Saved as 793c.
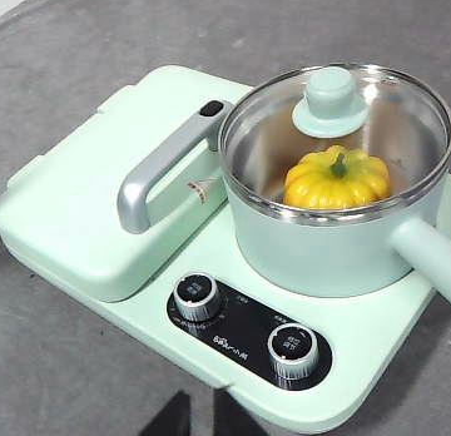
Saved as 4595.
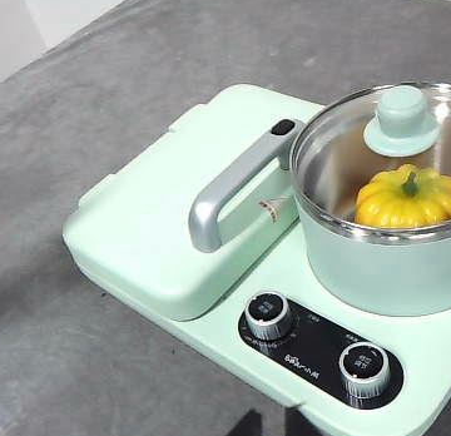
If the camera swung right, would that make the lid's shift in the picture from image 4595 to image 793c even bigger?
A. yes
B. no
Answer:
A.
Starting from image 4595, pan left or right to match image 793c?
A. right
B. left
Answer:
A.
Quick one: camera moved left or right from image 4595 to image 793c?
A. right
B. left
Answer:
A.
